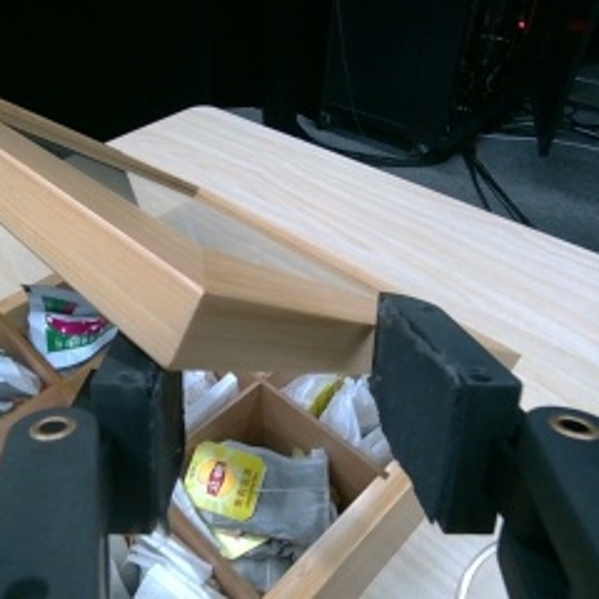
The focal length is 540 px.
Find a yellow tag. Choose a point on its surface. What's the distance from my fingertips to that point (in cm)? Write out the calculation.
Where the fingertips would meet: pixel (274, 330), depth ≈ 11.2 cm
Yellow tag: pixel (225, 470), depth ≈ 23.4 cm
Forward = object depth − fingertip depth = 23.4 − 11.2 = 12.2 cm
Right of the fingertips ≈ -1.1 cm
Down from the fingertips ≈ 6.8 cm
Total distance = √(forward² + right² + down²) = √(12.2² + (-1.1)² + 6.8²) = 14.0 cm
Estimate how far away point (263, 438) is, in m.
0.269
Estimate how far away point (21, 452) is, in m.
0.062
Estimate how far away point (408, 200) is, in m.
0.500
